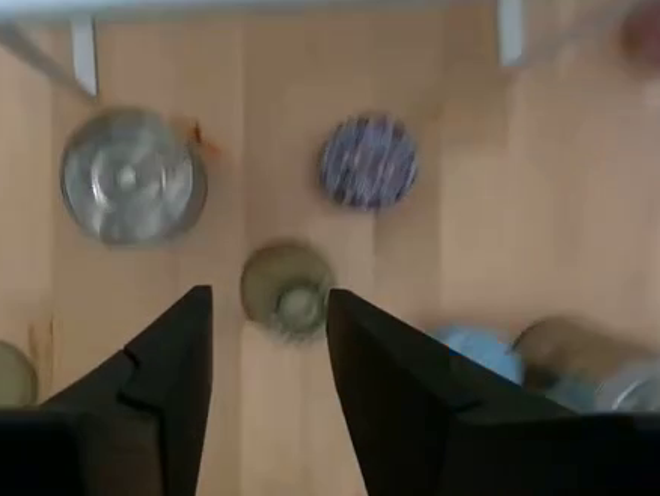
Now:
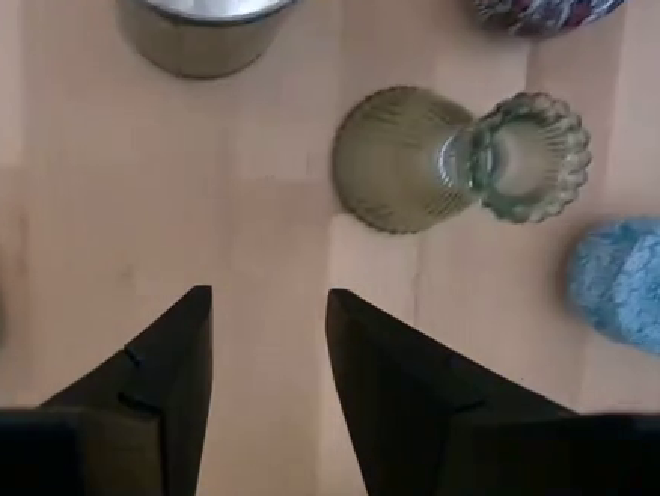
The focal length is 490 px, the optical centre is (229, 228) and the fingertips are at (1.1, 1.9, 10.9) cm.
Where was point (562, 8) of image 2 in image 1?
[365, 197]
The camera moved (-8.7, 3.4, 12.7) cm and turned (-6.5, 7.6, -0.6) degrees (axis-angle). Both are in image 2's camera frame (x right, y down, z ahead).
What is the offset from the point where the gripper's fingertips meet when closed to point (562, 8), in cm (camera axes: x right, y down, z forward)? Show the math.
Same point in image 1: (365, 197)
Lens distortion: small
Without the rotation = (365, 197) rotated by (6.5, -7.6, 0.6) degrees = (299, 143)
Parallax in x = 299 − 562 = -263 px
Pixels from centre = 299 − 229 = 70 px
Depth = (focal length × move right − pixels from centre × move ahead) / parallax = (490 × (-8.7) − 70 × 12.7) / (-263) = (-4263 − 889) / (-263) = -5152 / (-263) = 19.6 cm
Right of the camera ≈ 13.5 cm
Down from the camera ≈ -8.9 cm
Offset = (right, down, depth) − fingertips = (13.5, -8.9, 19.6) − (1.1, 1.9, 10.9) = (12.4, -10.8, 8.7) cm
If I closed now, would that point be between the fingertips? no
